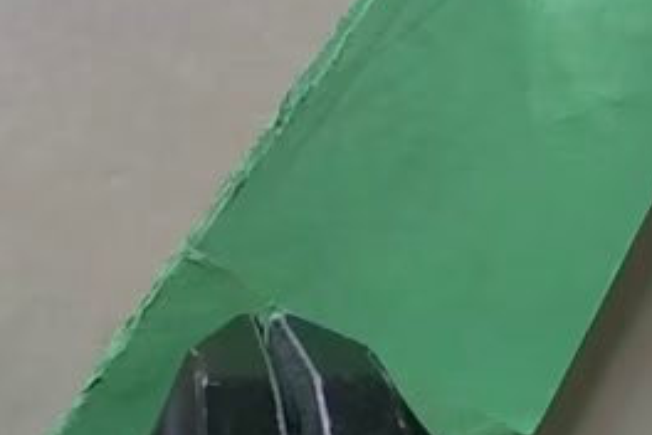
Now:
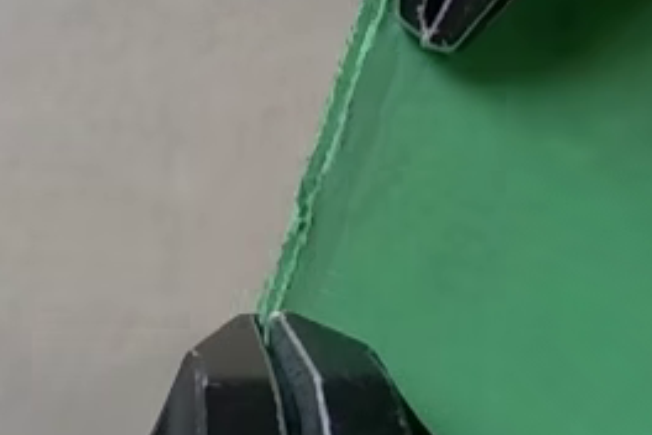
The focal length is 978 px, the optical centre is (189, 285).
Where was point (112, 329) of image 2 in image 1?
[92, 180]
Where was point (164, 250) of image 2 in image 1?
[155, 126]
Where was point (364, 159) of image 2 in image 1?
[356, 92]
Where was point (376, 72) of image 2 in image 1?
[381, 13]
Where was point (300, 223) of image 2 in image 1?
[285, 132]
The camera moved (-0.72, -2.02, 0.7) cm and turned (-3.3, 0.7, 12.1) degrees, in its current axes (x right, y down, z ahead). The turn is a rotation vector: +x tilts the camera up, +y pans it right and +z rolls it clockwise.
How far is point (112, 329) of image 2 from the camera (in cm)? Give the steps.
Same point in image 1: (92, 180)
Lens distortion: small
With the camera's turn undone = (92, 180) rotated by (3.3, -0.7, -12.1) degrees = (53, 147)
Parallax in y = 147 - 329 = -182 px
Pixels from centre = 147 - 285 = -138 px
Depth = (focal length * move down - pixels from centre * move ahead) / parallax = (978 * (-2.02) - (-138) * 0.7) / (-182) = (-1975.56 - (-96.6)) / (-182) = -1878.96 / (-182) = 10.3 cm
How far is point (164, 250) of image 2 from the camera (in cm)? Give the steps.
Same point in image 1: (155, 126)
Lens distortion: small
With the camera's turn undone = (155, 126) rotated by (3.3, -0.7, -12.1) degrees = (104, 80)
Parallax in y = 80 - 250 = -170 px
Pixels from centre = 80 - 285 = -205 px
Depth = (focal length * move down - pixels from centre * move ahead) / parallax = (978 * (-2.02) - (-205) * 0.7) / (-170) = (-1975.56 - (-143.5)) / (-170) = -1832.06 / (-170) = 10.8 cm
